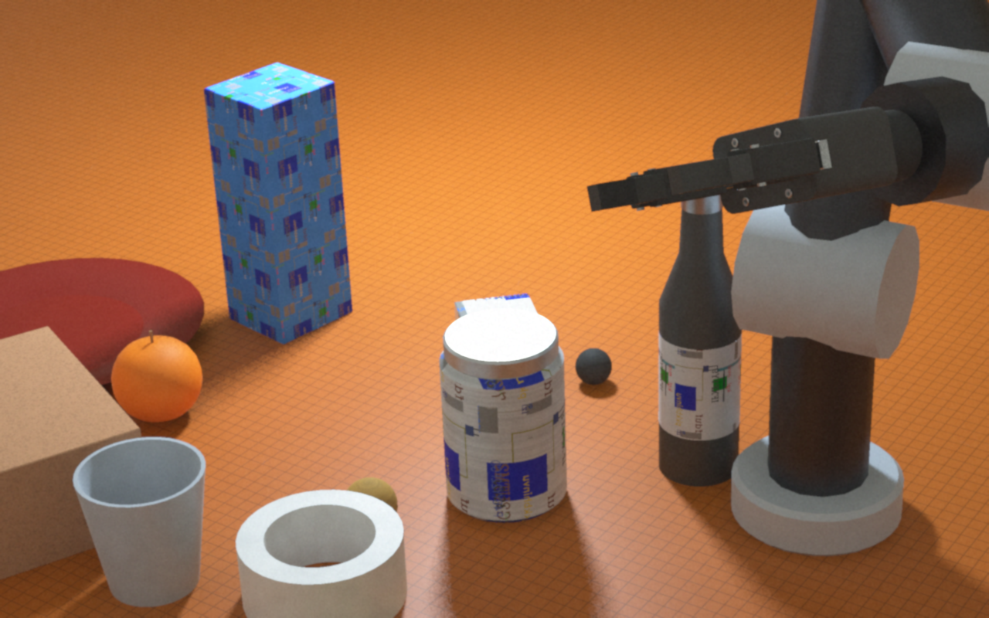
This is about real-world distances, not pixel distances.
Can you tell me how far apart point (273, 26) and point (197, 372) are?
3.096ft

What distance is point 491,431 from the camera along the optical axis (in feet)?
4.49

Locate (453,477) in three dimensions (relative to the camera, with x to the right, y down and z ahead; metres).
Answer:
(-0.029, 0.121, 1.408)

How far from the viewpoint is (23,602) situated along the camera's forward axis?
1.34 m

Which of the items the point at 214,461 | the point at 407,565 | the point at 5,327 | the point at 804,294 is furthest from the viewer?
the point at 5,327

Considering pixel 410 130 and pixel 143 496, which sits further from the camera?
pixel 410 130

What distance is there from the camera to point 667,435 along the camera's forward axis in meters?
1.44

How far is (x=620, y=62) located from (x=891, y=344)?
0.98m

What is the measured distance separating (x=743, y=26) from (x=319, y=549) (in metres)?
1.17

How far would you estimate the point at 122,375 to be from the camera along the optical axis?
152.4 centimetres

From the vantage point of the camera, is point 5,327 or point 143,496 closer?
point 143,496

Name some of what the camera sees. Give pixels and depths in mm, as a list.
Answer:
- ball [593,366]: 1564 mm

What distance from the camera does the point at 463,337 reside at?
1379 mm

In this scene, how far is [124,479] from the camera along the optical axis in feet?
4.47

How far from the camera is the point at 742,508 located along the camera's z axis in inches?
54.32

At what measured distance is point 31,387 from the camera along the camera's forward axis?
56.68 inches

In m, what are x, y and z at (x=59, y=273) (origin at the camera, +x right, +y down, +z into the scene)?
(-0.395, -0.032, 1.775)

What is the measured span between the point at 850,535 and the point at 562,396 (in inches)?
8.76
